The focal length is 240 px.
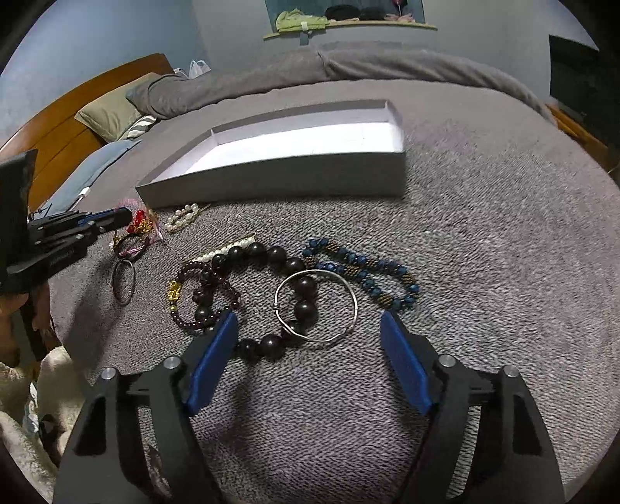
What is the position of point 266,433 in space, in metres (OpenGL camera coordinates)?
(-0.022, -0.095, -0.100)

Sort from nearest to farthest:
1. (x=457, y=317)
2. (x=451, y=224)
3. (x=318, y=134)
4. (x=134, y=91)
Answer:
1. (x=457, y=317)
2. (x=451, y=224)
3. (x=318, y=134)
4. (x=134, y=91)

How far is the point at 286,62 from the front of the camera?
662 millimetres

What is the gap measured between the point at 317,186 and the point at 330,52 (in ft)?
2.53

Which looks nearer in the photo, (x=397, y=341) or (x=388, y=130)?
(x=397, y=341)

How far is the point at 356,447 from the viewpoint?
0.09 metres

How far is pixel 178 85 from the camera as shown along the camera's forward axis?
933mm

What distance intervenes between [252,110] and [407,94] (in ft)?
1.26

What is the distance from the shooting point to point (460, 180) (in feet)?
0.55

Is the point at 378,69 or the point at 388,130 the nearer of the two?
the point at 388,130

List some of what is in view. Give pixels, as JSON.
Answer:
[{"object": "big dark bead bracelet", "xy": [271, 256]}]

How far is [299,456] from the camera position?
0.09 m

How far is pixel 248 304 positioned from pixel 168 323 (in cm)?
7.1

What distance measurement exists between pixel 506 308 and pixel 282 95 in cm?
70.1

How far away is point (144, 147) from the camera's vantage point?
2.049 feet

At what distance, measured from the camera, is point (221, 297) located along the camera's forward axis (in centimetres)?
15.9

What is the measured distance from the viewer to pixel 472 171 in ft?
0.56

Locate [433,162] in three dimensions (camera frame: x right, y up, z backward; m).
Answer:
(0.120, 0.087, -0.191)
